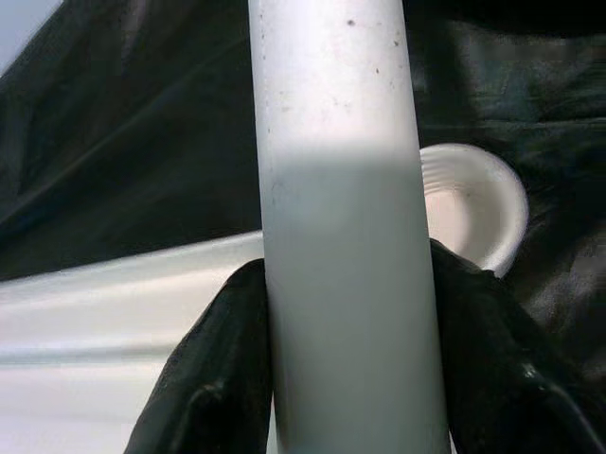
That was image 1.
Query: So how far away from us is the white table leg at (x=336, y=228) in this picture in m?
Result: 0.075 m.
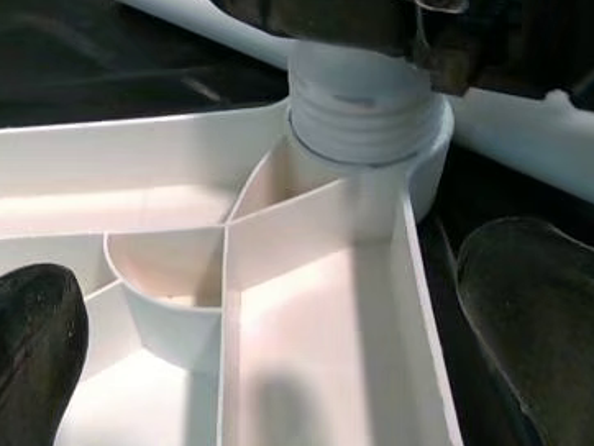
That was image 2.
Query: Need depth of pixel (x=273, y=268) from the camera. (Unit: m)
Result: 0.194 m.
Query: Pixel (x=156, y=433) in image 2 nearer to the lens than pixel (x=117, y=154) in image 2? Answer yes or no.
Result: Yes.
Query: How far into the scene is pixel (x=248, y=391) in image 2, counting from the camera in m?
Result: 0.171 m.
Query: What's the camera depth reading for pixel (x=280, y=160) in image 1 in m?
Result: 0.080 m.
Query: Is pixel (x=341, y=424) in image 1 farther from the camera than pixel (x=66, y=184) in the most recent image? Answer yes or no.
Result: No.
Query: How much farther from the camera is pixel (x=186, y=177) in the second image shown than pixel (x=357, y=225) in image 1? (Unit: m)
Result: 0.161 m.
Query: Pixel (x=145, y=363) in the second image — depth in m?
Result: 0.182 m.
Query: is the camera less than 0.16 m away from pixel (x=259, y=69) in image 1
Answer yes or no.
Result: Yes.
